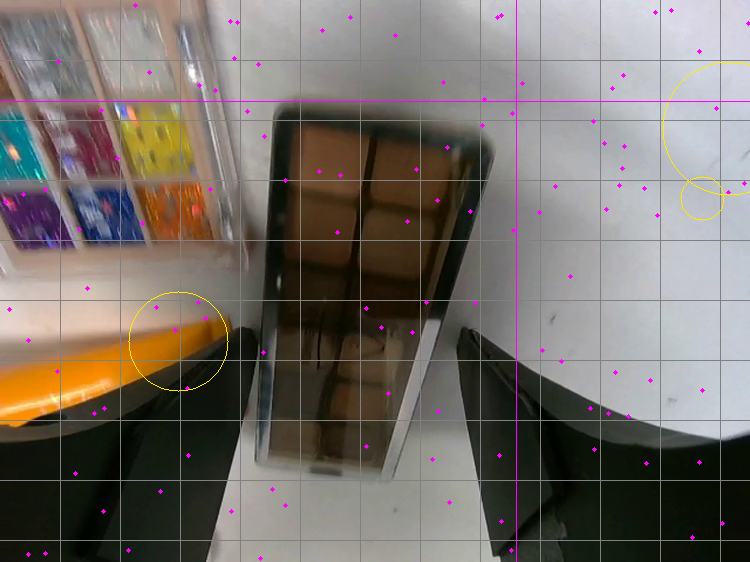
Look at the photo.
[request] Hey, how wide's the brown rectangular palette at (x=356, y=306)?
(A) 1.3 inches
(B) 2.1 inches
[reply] (B)
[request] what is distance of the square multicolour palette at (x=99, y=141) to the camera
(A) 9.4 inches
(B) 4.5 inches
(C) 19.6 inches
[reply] (B)
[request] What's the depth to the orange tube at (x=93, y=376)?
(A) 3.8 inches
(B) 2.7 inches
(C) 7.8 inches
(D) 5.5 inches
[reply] (D)
